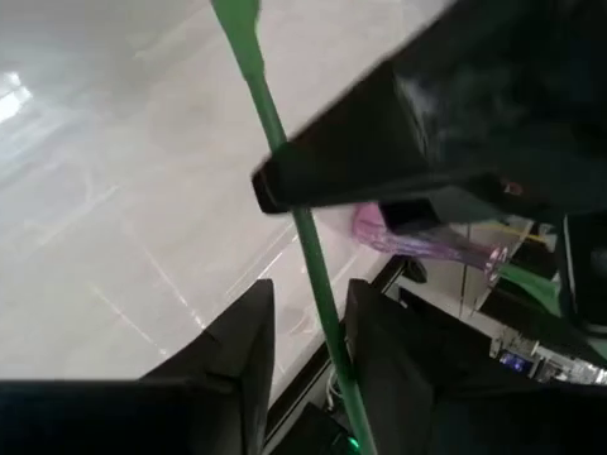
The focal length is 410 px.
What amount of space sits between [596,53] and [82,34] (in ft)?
0.669

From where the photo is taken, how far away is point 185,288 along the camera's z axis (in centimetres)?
29.9

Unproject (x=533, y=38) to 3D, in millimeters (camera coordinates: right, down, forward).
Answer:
(52, -43, 96)

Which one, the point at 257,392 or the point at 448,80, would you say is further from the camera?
the point at 448,80

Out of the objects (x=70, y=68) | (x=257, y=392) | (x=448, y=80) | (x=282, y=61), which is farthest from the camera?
(x=282, y=61)

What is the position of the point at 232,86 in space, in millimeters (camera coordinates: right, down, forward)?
(-48, -95, 271)

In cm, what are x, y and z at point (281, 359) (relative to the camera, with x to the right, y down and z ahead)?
(-2.5, 14.6, 44.9)

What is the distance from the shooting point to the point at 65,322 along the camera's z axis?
232mm

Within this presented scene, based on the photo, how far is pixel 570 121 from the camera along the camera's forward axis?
0.098 metres

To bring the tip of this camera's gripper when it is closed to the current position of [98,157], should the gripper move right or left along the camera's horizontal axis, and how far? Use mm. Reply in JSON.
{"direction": "left", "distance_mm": 115}

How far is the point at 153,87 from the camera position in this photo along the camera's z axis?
227 mm

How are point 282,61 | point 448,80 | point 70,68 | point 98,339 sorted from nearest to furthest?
point 448,80, point 70,68, point 98,339, point 282,61

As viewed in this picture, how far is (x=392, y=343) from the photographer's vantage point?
71 millimetres

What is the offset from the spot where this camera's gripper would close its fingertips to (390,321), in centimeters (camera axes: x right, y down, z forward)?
(1.4, -0.1, -3.0)

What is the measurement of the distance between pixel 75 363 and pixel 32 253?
0.084 meters

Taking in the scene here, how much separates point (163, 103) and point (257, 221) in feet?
0.431

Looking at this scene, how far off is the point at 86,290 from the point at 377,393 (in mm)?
213

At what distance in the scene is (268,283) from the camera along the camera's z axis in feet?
0.326

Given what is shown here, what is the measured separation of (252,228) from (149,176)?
0.362 feet

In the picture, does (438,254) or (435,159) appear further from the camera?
(438,254)

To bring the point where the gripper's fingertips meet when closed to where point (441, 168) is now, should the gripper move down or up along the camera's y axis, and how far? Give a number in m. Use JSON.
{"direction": "up", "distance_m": 0.034}

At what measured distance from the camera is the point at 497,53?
98 millimetres

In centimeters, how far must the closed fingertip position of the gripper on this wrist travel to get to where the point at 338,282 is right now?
38.7

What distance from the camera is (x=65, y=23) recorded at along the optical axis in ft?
0.597

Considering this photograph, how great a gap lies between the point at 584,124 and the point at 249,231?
0.264m

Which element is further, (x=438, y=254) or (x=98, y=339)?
(x=438, y=254)

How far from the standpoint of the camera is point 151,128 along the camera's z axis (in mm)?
235
